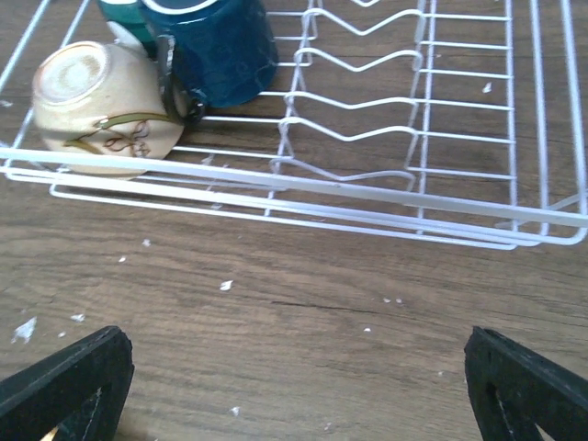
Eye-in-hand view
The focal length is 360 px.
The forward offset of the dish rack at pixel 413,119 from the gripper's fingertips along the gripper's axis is 24 cm.
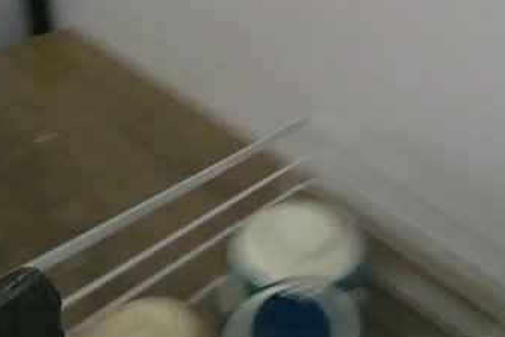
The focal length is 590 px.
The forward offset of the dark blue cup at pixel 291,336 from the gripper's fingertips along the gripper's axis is 18 cm.
